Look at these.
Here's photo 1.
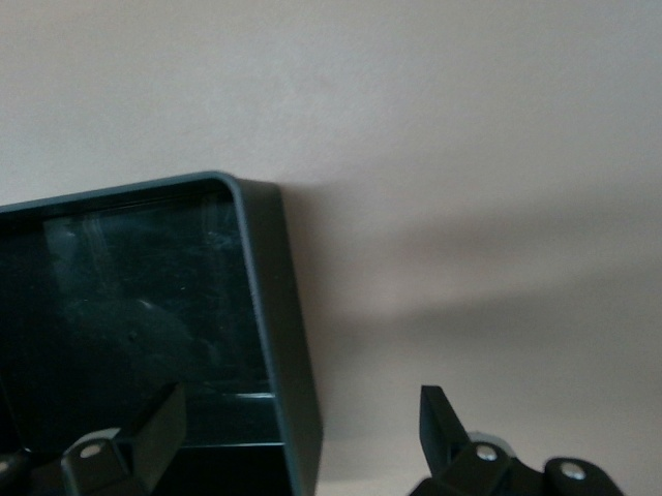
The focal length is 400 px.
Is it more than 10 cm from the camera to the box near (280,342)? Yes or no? yes
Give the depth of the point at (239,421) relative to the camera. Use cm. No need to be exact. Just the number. 33
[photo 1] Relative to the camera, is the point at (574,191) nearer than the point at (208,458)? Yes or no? yes
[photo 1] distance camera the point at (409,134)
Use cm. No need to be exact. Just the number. 28
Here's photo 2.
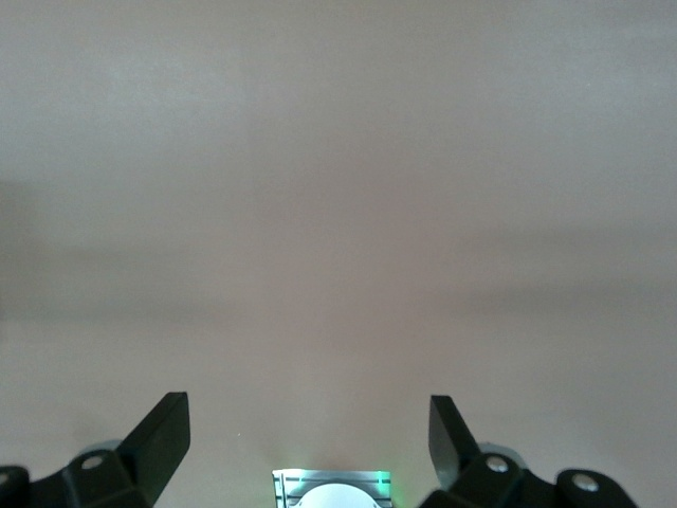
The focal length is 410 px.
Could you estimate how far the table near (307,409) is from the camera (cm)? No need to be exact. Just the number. 65
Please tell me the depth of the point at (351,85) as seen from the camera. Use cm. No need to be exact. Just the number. 51
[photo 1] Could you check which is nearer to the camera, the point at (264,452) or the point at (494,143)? point at (494,143)
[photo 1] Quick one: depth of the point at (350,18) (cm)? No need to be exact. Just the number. 27
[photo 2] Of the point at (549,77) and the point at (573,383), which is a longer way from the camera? point at (573,383)
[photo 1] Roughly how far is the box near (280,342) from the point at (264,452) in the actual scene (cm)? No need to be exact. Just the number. 15
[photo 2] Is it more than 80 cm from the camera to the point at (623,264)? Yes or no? no
